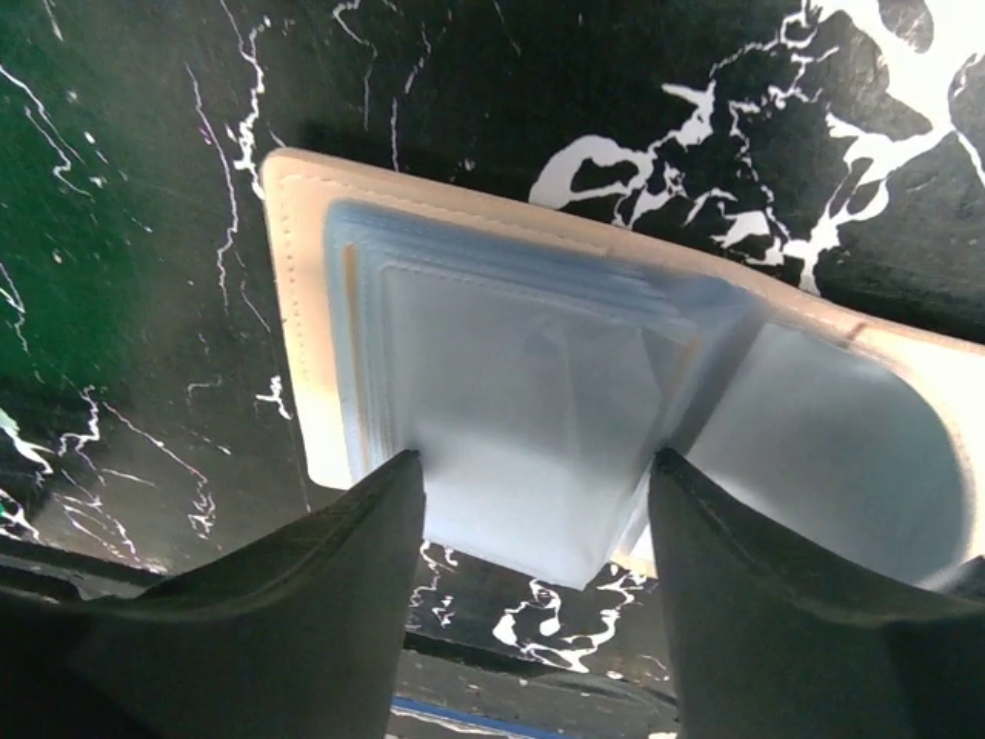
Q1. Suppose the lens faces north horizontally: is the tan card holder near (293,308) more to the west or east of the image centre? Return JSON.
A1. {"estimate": "west"}

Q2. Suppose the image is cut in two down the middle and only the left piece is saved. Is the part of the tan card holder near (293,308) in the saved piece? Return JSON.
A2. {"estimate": "yes"}

